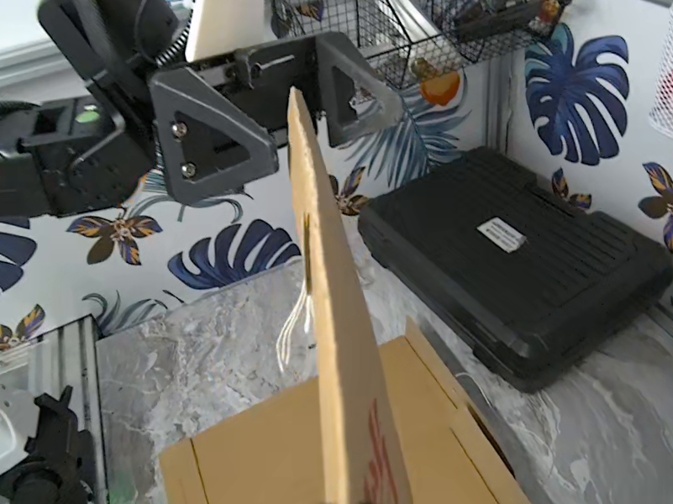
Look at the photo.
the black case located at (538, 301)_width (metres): 0.356
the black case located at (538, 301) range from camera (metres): 0.700
